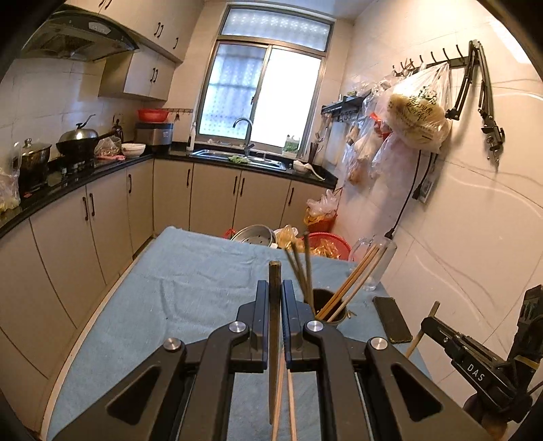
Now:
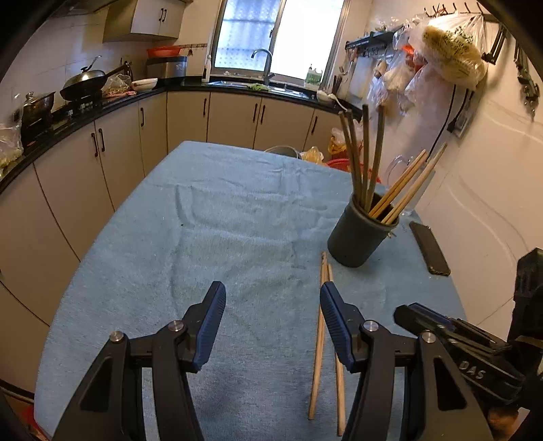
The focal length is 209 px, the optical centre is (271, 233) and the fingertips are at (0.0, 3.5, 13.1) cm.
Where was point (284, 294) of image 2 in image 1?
[249, 376]
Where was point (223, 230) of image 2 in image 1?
[200, 324]
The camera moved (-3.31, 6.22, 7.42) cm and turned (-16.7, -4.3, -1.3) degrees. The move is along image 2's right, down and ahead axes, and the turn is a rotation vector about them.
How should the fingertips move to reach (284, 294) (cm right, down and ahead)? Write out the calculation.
Same point in image 1: (249, 376)
Lens distortion: too large to triangulate
Depth ≈ 25.3 cm
Right of the camera ≈ 1.6 cm
Down from the camera ≈ 7.7 cm
From the fingertips = (right, down, depth) - fingertips = (1.6, 7.7, 25.3) - (0.0, 3.5, 13.1) = (1.6, 4.2, 12.2) cm
Between the fingers? no
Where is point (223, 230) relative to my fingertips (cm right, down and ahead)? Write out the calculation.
Same point in image 1: (200, 324)
Lens distortion: too large to triangulate
Depth ≈ 30.8 cm
Right of the camera ≈ -7.3 cm
Down from the camera ≈ -0.5 cm
From the fingertips = (right, down, depth) - fingertips = (-7.3, -0.5, 30.8) - (0.0, 3.5, 13.1) = (-7.3, -4.0, 17.7) cm
Between the fingers? no
